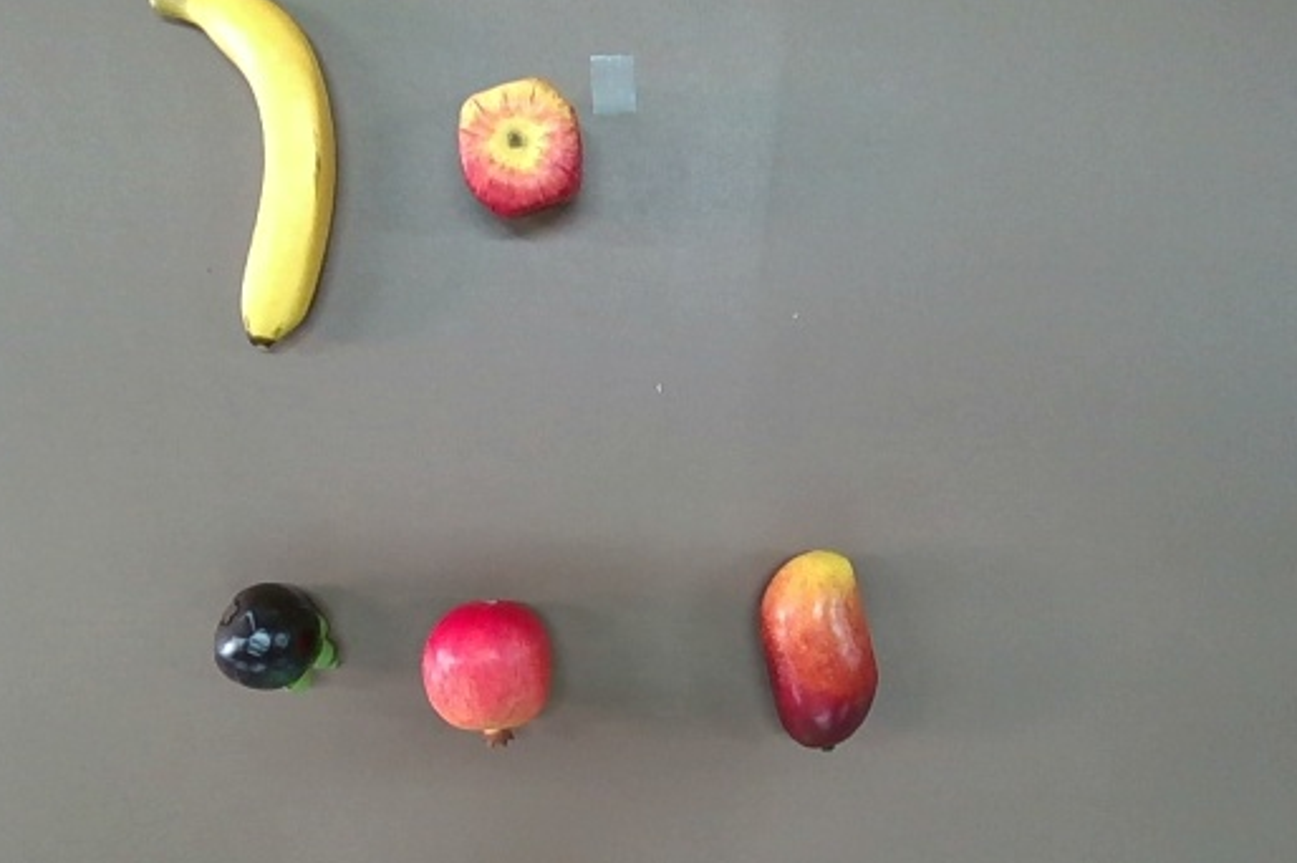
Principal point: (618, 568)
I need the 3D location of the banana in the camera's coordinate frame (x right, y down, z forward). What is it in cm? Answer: (-19.4, -28.3, 50.2)
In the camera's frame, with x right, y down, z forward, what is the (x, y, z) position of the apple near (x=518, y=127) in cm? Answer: (-5.0, -22.2, 49.0)
